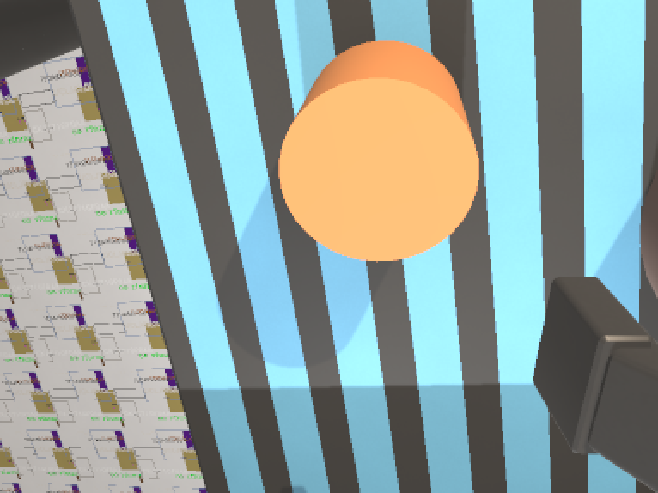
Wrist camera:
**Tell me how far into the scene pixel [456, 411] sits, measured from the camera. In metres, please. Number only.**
0.236

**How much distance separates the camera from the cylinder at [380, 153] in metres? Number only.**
0.147

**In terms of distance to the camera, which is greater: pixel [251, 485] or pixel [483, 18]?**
pixel [251, 485]

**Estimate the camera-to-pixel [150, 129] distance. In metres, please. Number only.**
0.200

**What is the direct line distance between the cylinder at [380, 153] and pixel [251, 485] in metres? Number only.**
0.171

